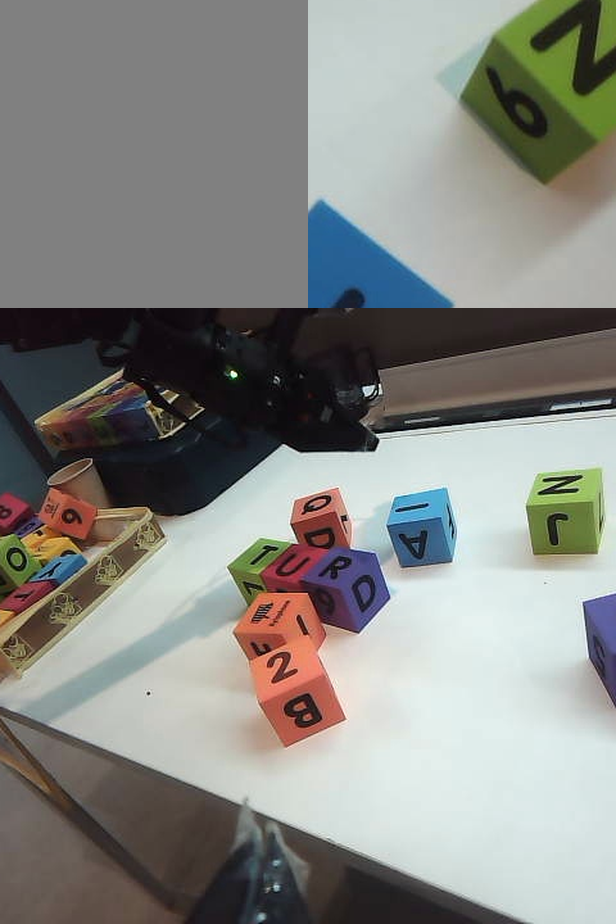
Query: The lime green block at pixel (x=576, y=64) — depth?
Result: 0.212 m
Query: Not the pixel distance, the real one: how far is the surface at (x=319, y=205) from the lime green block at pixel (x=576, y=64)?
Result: 0.094 m
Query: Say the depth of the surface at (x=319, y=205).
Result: 0.179 m
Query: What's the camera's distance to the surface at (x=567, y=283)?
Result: 0.239 m
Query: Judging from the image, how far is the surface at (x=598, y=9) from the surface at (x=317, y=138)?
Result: 0.110 m
